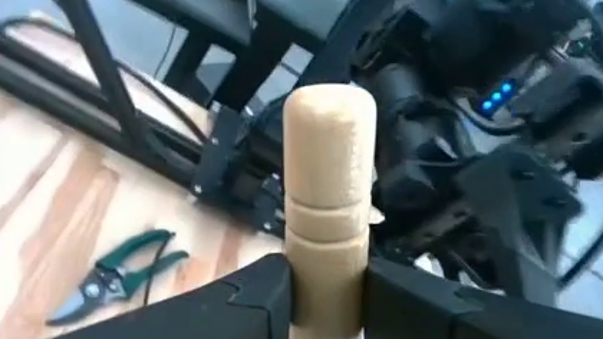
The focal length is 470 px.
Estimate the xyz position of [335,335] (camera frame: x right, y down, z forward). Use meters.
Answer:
(0.007, 0.036, 0.100)

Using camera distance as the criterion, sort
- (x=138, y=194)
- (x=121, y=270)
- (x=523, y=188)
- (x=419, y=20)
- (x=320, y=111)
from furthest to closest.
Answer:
1. (x=138, y=194)
2. (x=121, y=270)
3. (x=419, y=20)
4. (x=523, y=188)
5. (x=320, y=111)

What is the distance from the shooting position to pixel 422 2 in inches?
13.57

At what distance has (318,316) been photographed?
98 millimetres

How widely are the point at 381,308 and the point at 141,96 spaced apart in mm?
640

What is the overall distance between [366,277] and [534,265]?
13.2 centimetres

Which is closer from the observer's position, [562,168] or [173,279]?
[562,168]

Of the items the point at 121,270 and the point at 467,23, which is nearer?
the point at 467,23

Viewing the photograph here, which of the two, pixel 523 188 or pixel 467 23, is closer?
pixel 523 188

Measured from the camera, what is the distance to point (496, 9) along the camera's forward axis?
0.872 ft

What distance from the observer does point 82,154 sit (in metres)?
0.548

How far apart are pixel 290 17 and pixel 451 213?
2.220 feet

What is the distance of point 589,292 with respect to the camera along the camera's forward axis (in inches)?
134.37

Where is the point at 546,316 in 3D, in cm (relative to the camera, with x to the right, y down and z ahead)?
(3.3, 2.0, 6.2)

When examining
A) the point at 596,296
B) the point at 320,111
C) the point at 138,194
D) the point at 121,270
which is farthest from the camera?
the point at 596,296

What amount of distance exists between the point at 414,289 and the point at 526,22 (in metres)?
0.232

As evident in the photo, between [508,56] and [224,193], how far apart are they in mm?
417

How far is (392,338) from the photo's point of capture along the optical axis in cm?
8.3

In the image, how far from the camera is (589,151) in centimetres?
21.0

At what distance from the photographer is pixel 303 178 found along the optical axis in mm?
90

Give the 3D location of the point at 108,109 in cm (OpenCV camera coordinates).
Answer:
(-24.9, -7.7, 59.4)

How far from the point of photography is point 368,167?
0.091 meters

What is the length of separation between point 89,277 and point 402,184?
0.346m
